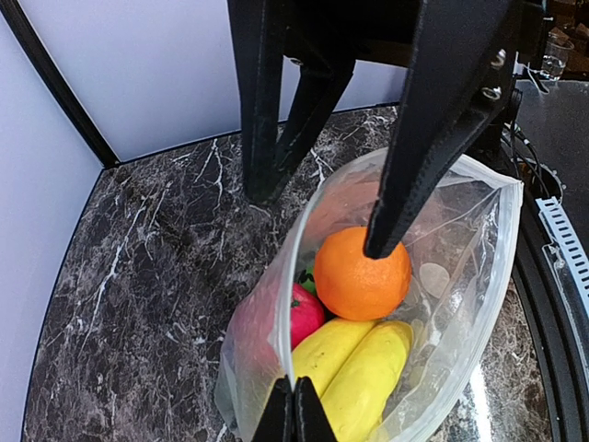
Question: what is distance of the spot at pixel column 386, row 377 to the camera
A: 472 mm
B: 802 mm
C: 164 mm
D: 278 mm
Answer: C

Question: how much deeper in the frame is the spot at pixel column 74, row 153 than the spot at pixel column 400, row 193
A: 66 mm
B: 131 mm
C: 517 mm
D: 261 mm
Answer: C

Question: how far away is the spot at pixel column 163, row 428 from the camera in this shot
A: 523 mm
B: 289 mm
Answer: B

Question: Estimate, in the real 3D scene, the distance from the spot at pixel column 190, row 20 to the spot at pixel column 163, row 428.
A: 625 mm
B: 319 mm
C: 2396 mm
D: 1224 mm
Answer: A

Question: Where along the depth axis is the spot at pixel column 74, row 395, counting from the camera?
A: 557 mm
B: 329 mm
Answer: B

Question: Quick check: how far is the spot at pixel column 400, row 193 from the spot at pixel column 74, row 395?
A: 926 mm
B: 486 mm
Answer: B

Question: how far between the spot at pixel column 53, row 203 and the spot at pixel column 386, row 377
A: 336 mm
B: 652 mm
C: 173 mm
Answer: B

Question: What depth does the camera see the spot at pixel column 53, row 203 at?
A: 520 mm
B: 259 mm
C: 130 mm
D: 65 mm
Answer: A

